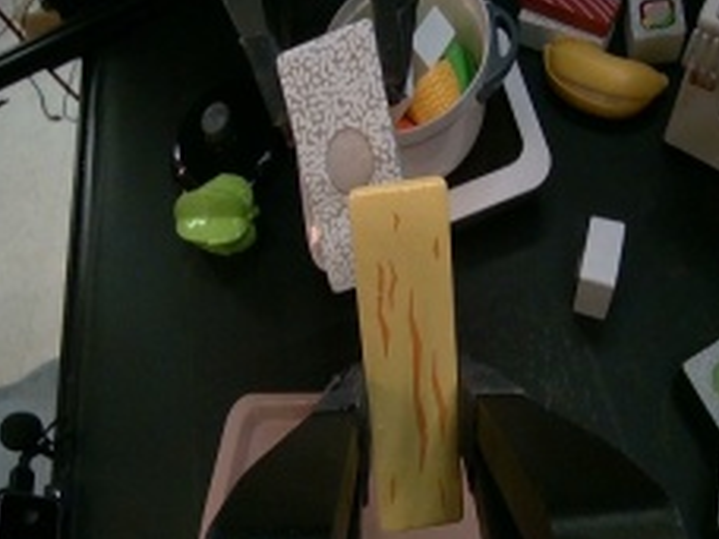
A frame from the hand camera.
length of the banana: 7 cm
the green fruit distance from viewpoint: 35 cm
